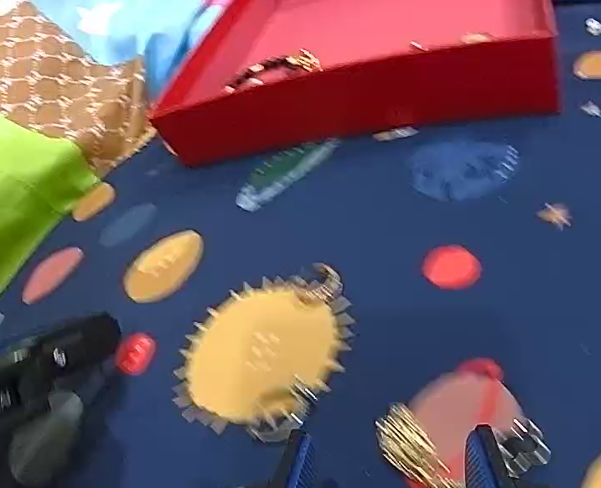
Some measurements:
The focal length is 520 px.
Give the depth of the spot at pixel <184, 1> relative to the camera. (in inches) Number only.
21.3
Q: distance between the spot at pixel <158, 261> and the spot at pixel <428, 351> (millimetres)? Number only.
160
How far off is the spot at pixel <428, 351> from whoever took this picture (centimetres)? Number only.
16.1
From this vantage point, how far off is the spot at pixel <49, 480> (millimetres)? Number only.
182
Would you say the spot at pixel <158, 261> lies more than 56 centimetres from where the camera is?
No
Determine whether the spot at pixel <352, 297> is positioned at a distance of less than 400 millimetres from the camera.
Yes
